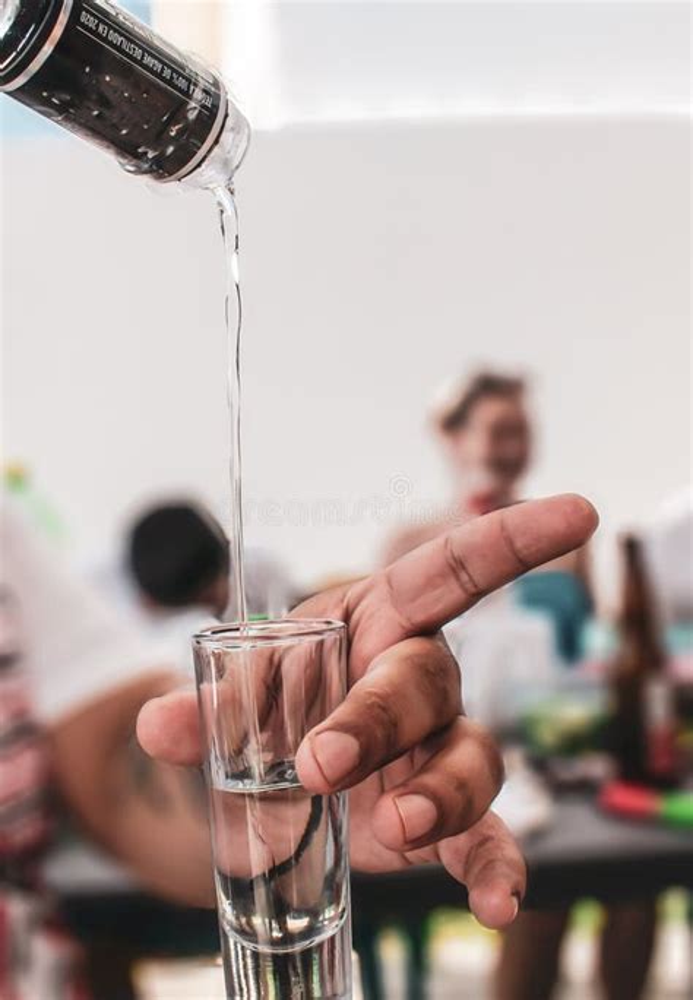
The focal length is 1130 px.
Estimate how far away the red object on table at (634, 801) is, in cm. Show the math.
Opposite edges: (599, 793), (659, 807)
True span ≈ 7.5 cm
Apparent span = √((659 - 599)² + (807 - 793)²) = 62 px
Distance = focal length · true span / apparent span = 1130 · 7.5 / 62 = 136.7 cm
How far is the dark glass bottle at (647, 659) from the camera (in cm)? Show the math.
Opposite edges: (638, 537), (646, 784)
True span ≈ 33.0 cm
Apparent span = √((646 - 638)² + (784 - 537)²) = 247 px
Distance = focal length · true span / apparent span = 1130 · 33.0 / 247 = 151.0 cm
